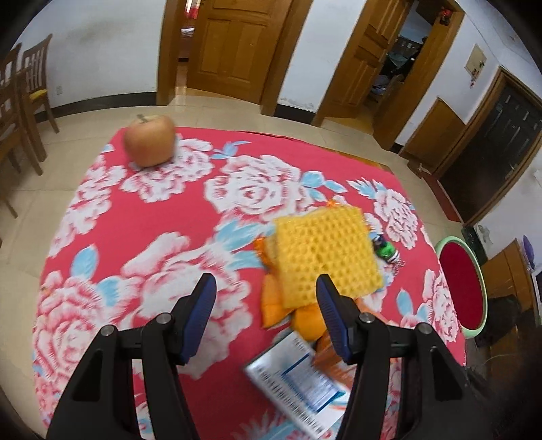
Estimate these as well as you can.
Prompt: Which is farther out, the point at 151,89 or the point at 303,353? Use a full sentence.
Response: Of the point at 151,89 and the point at 303,353, the more distant from the viewpoint is the point at 151,89.

Prompt: Find the distance between the point at 299,137 and the camera. Use a full sentence.
Response: From where the picture was taken, the point at 299,137 is about 1.478 meters away.

Prompt: How far back from the lens is the point at 287,45? Use a full sentence.
Response: From the viewpoint of this photo, the point at 287,45 is 1.075 meters away.

Prompt: Compute the norm of the vector from the point at 299,137 to the point at 384,103. Use a full sentence.
Response: The vector from the point at 299,137 to the point at 384,103 has a length of 1.751 meters.

Prompt: Depth of the point at 120,285 from the viewer? Use a full sentence.
Response: The photo places the point at 120,285 at a depth of 0.142 meters.

Prompt: What distance separates the point at 384,103 from the camera? Use a full sentence.
Response: Along the camera's viewing axis, the point at 384,103 is 2.120 meters out.

